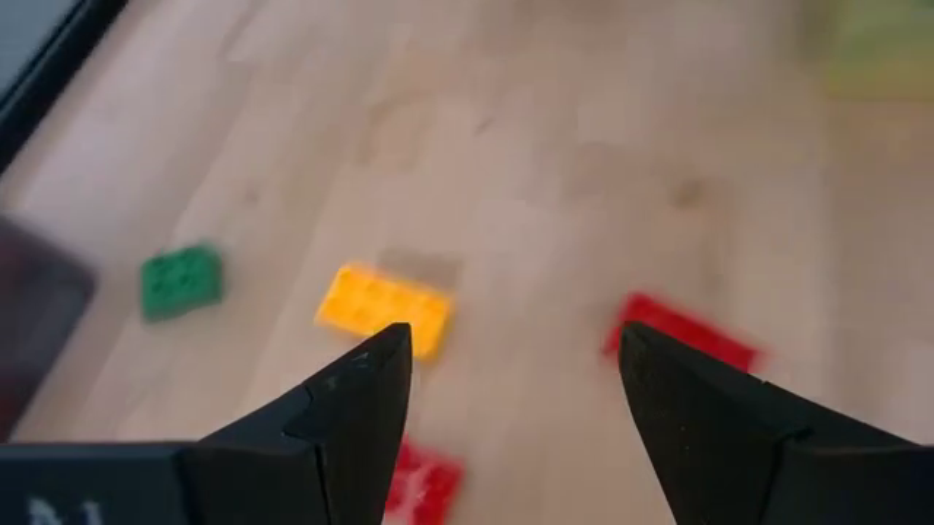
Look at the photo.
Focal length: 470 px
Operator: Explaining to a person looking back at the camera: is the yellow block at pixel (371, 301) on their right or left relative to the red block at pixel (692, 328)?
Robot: right
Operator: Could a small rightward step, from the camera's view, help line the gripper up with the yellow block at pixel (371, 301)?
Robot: no
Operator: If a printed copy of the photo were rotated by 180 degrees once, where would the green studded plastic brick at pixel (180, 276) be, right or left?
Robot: right
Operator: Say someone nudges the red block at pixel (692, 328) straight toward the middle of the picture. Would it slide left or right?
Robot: left
